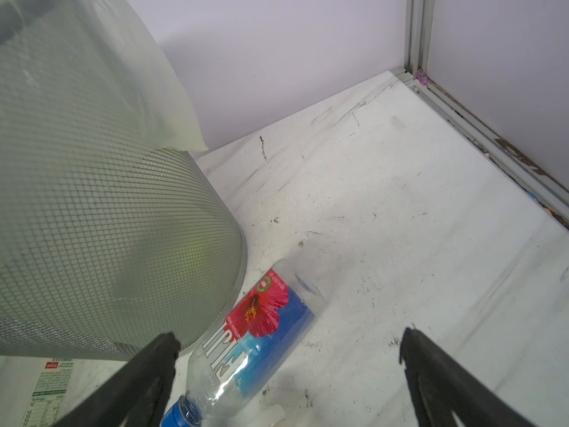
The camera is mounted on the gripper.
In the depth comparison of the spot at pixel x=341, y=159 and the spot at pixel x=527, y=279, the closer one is the spot at pixel x=527, y=279.
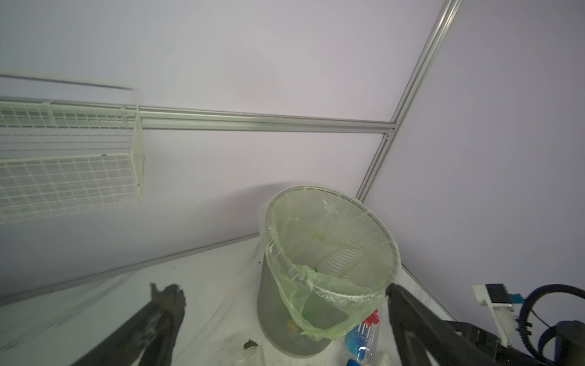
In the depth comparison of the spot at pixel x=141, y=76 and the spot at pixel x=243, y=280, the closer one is the spot at pixel x=141, y=76.
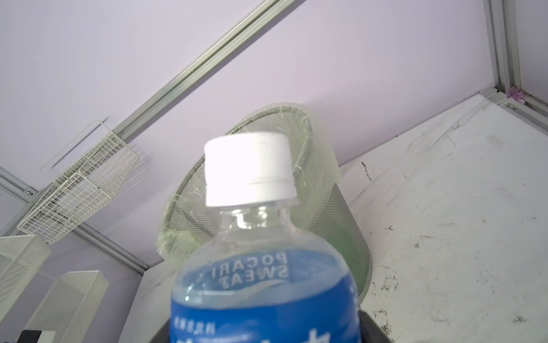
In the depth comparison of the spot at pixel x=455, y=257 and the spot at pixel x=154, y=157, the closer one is the spot at pixel x=455, y=257.
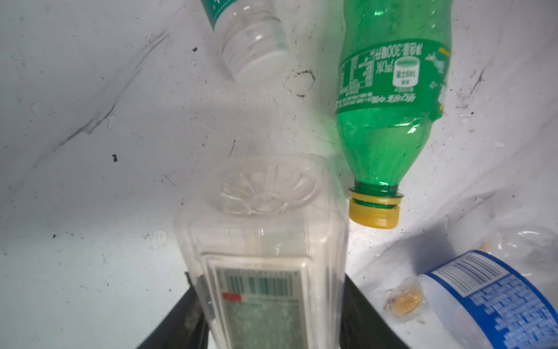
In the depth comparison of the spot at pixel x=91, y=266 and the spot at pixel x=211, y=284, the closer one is the spot at pixel x=211, y=284.
